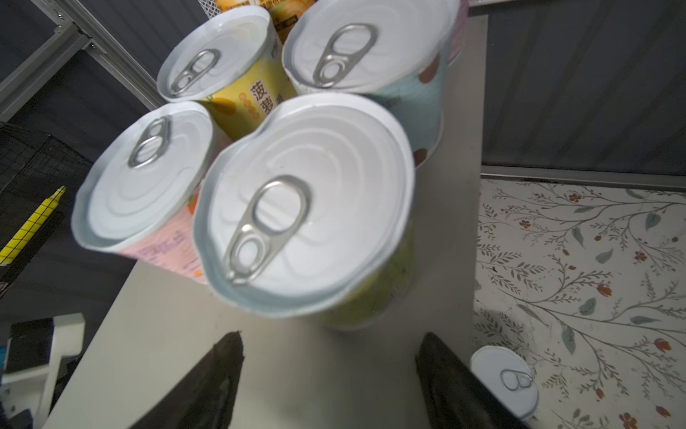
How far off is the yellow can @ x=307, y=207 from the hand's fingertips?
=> About 0.056 m
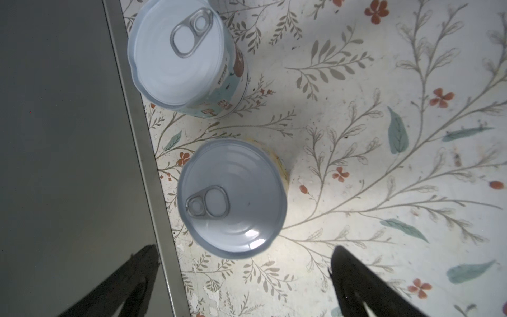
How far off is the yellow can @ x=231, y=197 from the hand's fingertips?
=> About 0.034 m
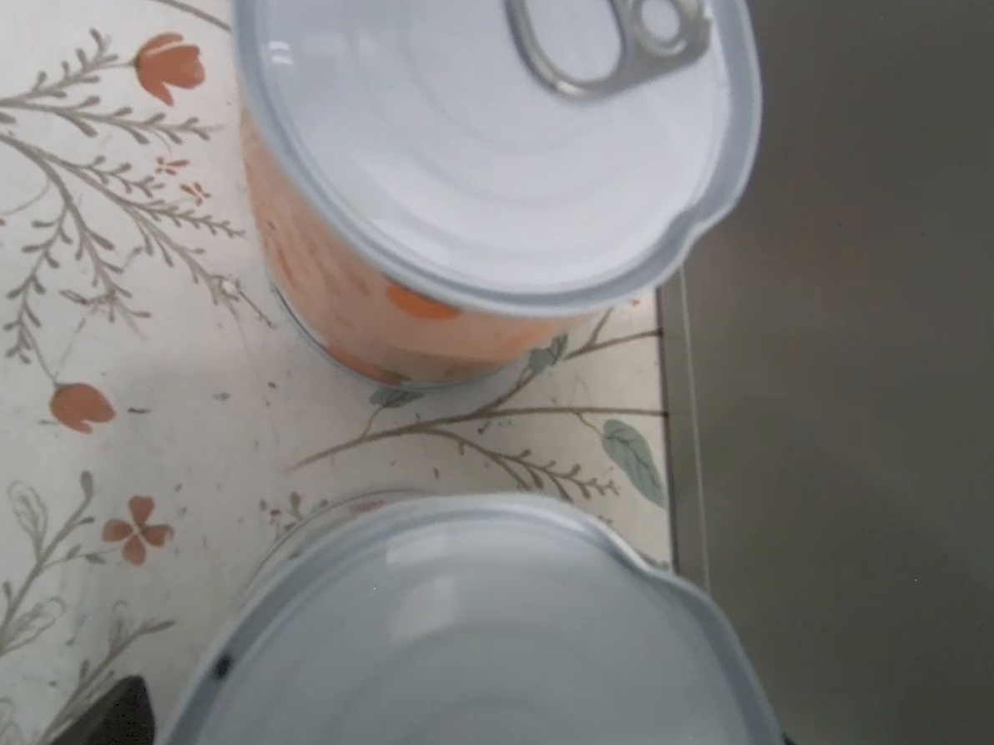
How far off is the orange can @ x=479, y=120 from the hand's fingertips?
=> About 0.087 m
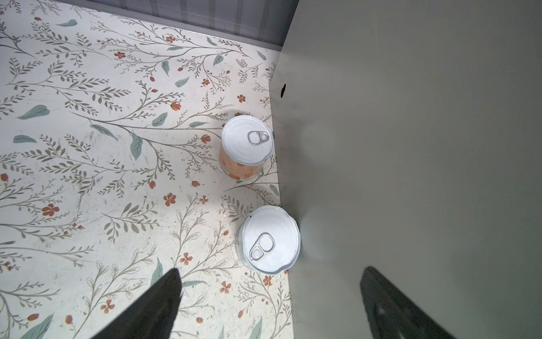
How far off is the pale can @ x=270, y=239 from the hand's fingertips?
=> About 0.140 m
